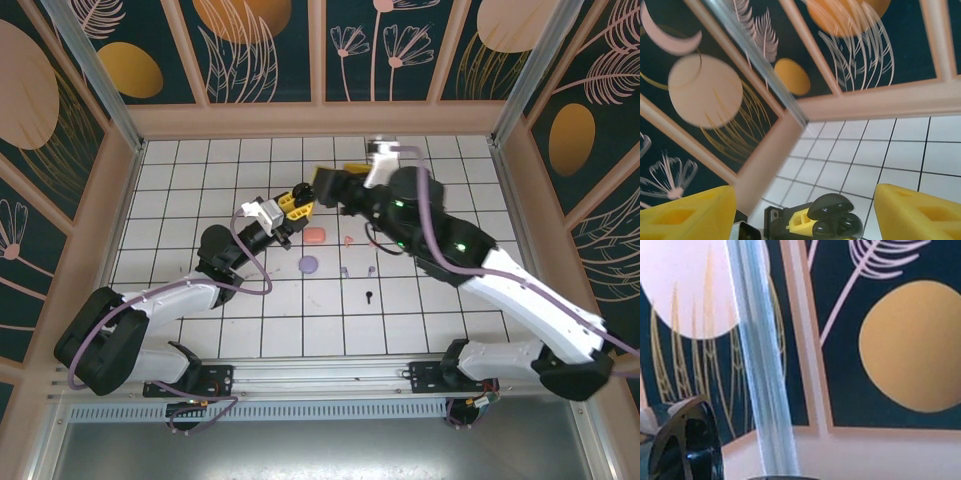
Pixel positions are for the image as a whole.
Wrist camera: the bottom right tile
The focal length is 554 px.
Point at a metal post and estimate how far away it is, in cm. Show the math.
Pixel: (746, 280)
Edges: (728, 254), (762, 248)
Size in pixels = √((762 − 728)² + (254 − 248)²) = 35 px
Physical size ≈ 5.4 cm
Depth = focal length × physical size / size in pixels = 554 × 5.4 / 35 = 85.5 cm
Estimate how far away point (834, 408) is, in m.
0.85
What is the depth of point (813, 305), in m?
0.83
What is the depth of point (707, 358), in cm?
80.8
